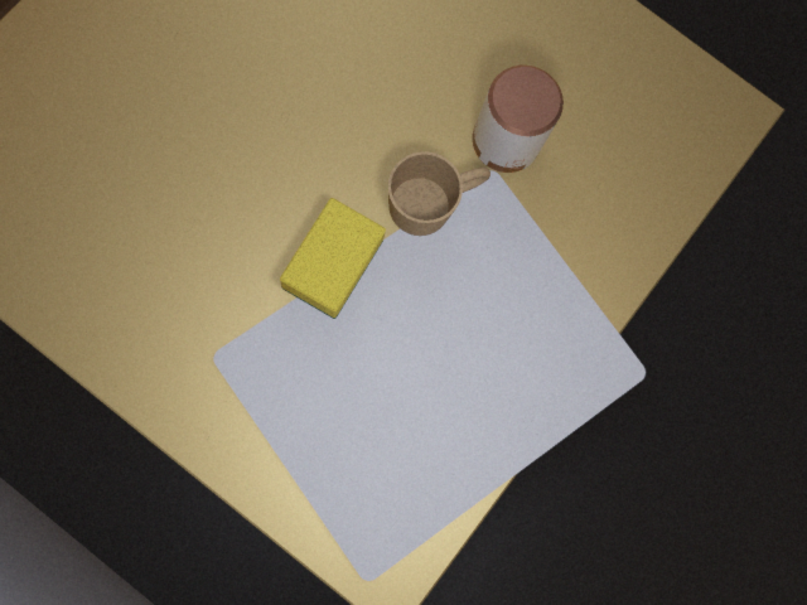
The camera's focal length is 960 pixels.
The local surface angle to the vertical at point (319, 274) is 90 deg.
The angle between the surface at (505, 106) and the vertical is 90 deg.
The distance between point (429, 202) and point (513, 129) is 13 centimeters.
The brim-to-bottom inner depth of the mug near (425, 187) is 6 centimeters.
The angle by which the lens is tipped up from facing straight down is 13 deg.
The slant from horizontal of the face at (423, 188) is 0 deg.
